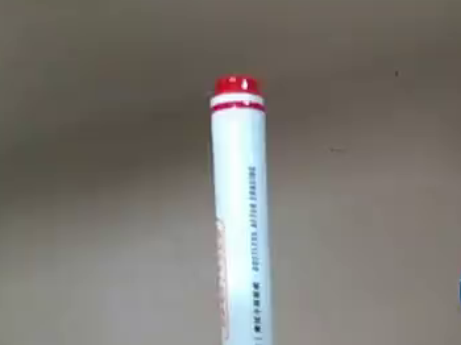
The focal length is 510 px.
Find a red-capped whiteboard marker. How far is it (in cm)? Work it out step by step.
Position in the image: (237, 106)
Edges: (221, 321), (271, 319)
Apparent span = sqrt((271 - 221)^2 + (321 - 319)^2) = 50 px
Actual span ≈ 1.4 cm
Distance = focal length * actual span / apparent span = 510 * 1.4 / 50 = 14.3 cm
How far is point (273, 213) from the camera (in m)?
0.580
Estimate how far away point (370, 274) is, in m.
0.636
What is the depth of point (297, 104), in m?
0.530
